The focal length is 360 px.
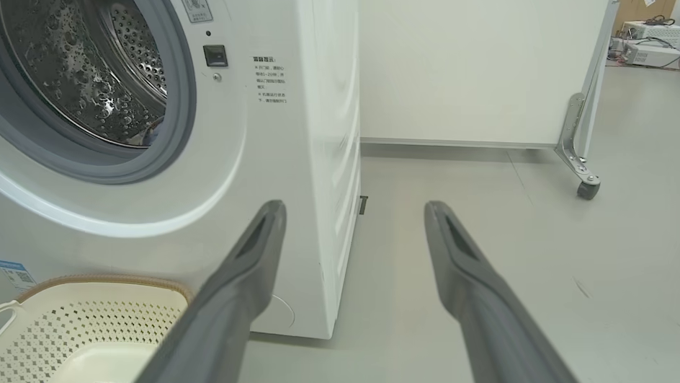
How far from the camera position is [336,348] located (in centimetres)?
60.1

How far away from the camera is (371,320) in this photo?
64.7 cm

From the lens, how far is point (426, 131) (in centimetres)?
113.4

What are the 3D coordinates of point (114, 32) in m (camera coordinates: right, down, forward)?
(-0.402, -0.284, 0.626)

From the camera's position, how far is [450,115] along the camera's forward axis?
109.7cm

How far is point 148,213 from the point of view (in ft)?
1.631

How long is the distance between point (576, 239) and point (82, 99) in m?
1.039

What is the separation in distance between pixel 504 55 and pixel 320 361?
3.010 ft

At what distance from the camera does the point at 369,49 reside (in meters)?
1.029

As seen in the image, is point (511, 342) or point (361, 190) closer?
point (511, 342)

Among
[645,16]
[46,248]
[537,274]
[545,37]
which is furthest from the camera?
[645,16]

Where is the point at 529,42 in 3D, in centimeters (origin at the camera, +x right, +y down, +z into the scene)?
(51.0, -40.3, 95.5)

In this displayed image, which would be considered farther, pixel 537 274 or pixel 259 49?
pixel 537 274

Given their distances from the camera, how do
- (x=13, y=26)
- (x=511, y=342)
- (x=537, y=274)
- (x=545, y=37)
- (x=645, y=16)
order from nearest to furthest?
(x=511, y=342)
(x=13, y=26)
(x=537, y=274)
(x=545, y=37)
(x=645, y=16)

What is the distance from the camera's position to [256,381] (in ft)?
1.813

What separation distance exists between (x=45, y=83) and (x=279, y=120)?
391mm

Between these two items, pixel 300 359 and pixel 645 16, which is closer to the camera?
pixel 300 359

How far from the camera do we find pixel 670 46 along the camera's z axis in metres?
2.598

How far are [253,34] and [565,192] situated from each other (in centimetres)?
99.2

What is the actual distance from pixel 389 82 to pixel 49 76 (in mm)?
821

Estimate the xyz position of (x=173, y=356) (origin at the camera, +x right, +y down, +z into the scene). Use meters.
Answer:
(-0.030, 0.029, 0.060)

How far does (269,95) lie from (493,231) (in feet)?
2.291

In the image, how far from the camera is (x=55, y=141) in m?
0.483
